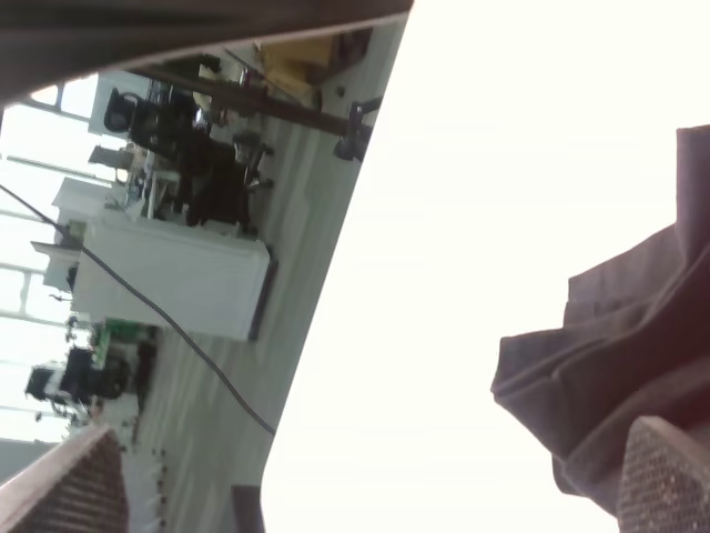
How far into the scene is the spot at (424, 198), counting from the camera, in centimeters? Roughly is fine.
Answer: 44 cm
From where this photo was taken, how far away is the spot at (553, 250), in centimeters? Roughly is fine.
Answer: 30 cm
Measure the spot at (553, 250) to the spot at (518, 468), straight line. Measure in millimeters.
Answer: 99 mm
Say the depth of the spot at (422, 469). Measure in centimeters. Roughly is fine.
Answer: 39 cm
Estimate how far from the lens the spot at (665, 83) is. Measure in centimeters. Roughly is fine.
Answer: 26 cm
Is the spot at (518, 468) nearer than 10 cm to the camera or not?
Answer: no
